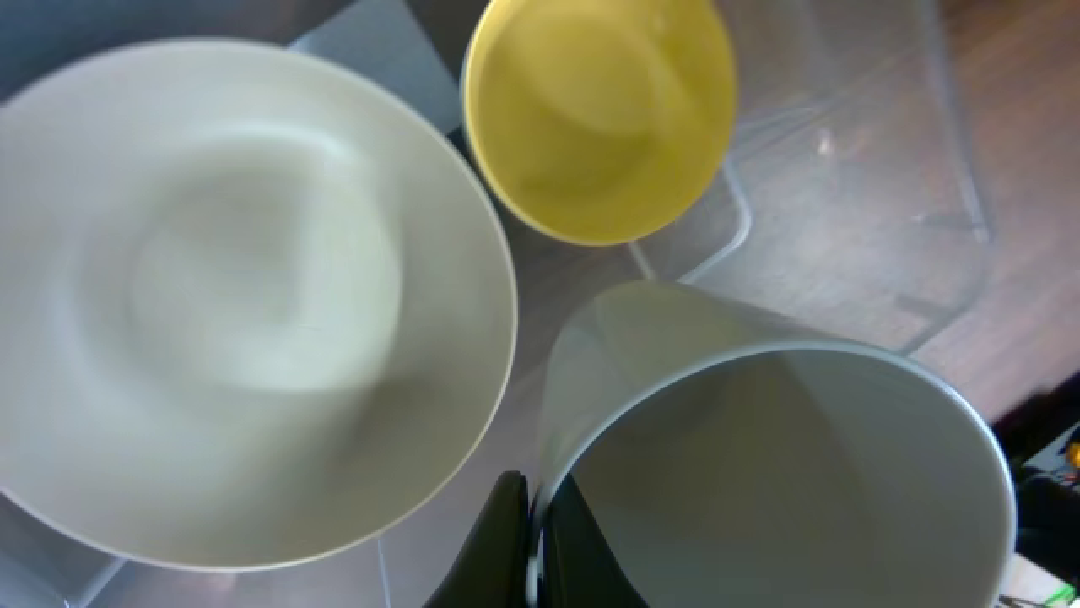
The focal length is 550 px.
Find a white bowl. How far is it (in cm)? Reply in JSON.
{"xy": [260, 301], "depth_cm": 25.0}
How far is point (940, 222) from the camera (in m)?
0.377
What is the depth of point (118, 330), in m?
0.230
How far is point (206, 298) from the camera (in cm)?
24.3
